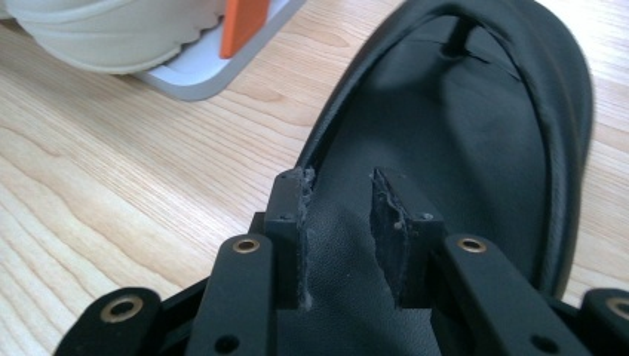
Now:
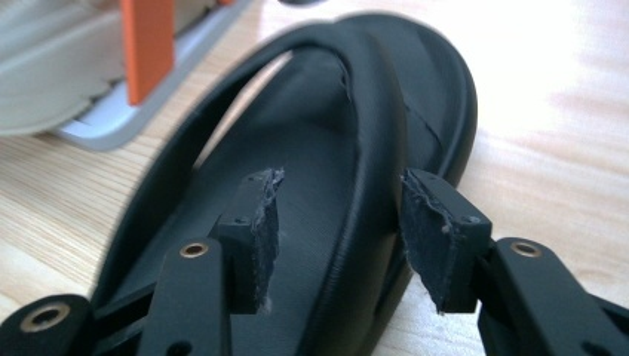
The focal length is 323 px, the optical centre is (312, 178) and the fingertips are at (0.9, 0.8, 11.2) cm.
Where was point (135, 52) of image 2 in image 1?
[238, 2]
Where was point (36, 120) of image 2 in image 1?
[131, 61]
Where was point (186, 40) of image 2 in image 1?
out of view
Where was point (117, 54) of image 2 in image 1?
[213, 2]
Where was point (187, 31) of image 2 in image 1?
out of view
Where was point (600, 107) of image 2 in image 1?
out of view
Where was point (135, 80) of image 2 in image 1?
[232, 34]
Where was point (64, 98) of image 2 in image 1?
[160, 41]
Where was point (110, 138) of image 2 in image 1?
[199, 89]
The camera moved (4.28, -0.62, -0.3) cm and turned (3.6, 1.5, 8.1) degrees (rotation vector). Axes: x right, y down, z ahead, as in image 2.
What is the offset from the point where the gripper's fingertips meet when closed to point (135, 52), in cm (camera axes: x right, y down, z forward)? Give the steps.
Same point in image 1: (238, 2)
Lens distortion: small
With the camera's turn undone = (238, 2) rotated by (-3.6, -1.5, -8.1) degrees = (209, 39)
Parallax in x = 209 - 135 = 74 px
Pixels from centre = 209 - 312 = -103 px
Depth = (focal length · move right - pixels from centre · move ahead) / parallax = (323 · 4.28 - (-103) · (-0.3)) / 74 = (1382.44 - 30.9) / 74 = 1351.54 / 74 = 18.3 cm
Right of the camera ≈ -10.2 cm
Down from the camera ≈ -7.2 cm
Offset = (right, down, depth) - fingertips = (-10.2, -7.2, 18.3) - (0.9, 0.8, 11.2) = (-11.1, -8.0, 7.1) cm
Is that point where the fingertips would close? no
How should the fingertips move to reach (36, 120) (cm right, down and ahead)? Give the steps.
Same point in image 1: (131, 61)
Lens distortion: small
With the camera's turn undone = (131, 61) rotated by (-3.6, -1.5, -8.1) degrees = (110, 109)
Parallax in x = 110 - 36 = 74 px
Pixels from centre = 110 - 312 = -202 px
Depth = (focal length · move right - pixels from centre · move ahead) / parallax = (323 · 4.28 - (-202) · (-0.3)) / 74 = (1382.44 - 60.6) / 74 = 1321.84 / 74 = 17.9 cm
Right of the camera ≈ -15.5 cm
Down from the camera ≈ -3.2 cm
Offset = (right, down, depth) - fingertips = (-15.5, -3.2, 17.9) - (0.9, 0.8, 11.2) = (-16.4, -4.0, 6.7) cm
Is that point where the fingertips would close? no
